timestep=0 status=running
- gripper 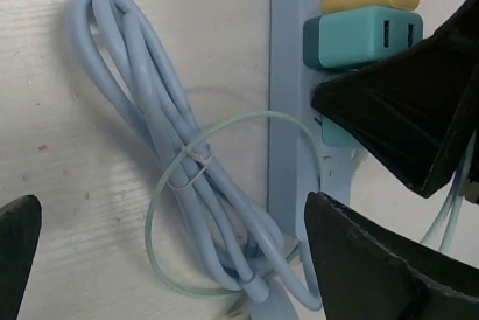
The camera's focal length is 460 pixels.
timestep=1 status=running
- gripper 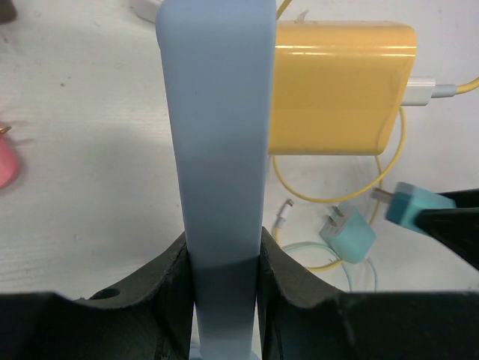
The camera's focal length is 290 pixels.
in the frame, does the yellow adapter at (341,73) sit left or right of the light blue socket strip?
right
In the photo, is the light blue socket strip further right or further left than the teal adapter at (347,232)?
left
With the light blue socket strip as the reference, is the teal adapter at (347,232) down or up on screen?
down
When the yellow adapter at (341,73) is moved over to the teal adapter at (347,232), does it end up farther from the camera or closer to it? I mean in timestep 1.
farther
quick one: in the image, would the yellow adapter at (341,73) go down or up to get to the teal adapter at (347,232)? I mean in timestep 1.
down
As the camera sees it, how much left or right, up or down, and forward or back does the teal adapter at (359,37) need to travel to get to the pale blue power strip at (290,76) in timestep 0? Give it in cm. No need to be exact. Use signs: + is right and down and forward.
[-2, 1, 4]
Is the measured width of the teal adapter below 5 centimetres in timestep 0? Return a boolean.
true
